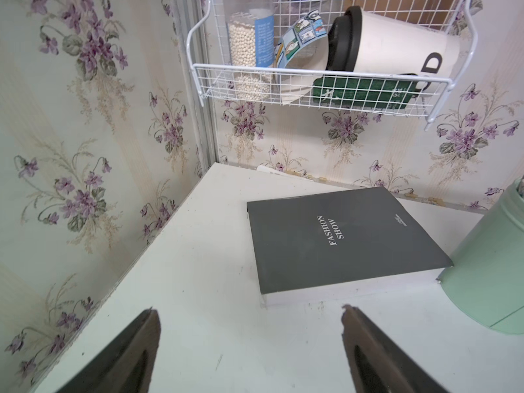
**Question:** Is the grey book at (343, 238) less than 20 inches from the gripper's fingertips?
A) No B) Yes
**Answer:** B) Yes

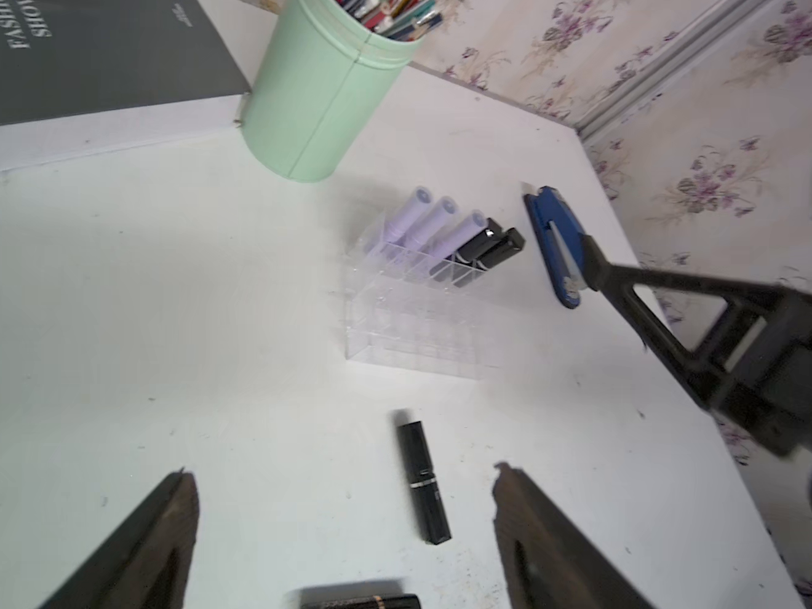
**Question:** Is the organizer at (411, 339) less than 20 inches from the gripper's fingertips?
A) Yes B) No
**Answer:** A) Yes

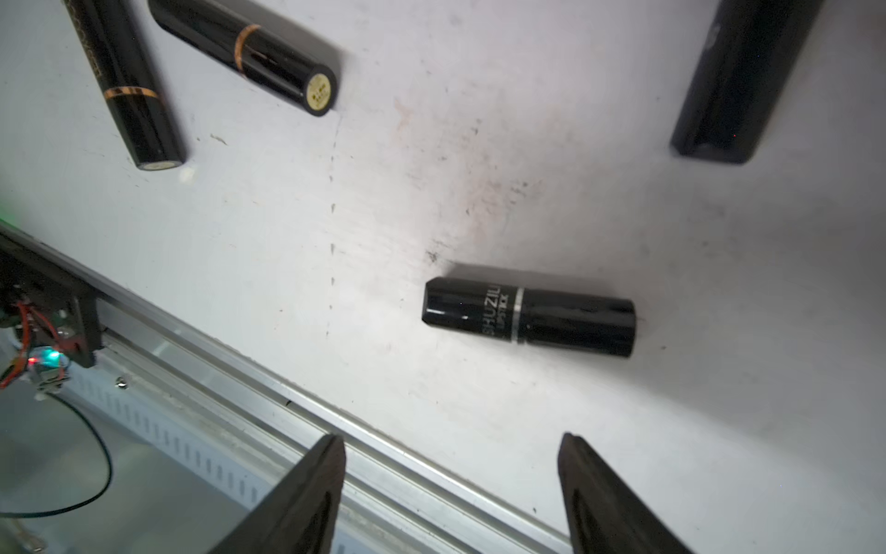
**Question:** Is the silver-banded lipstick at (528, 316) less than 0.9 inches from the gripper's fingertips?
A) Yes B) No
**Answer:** B) No

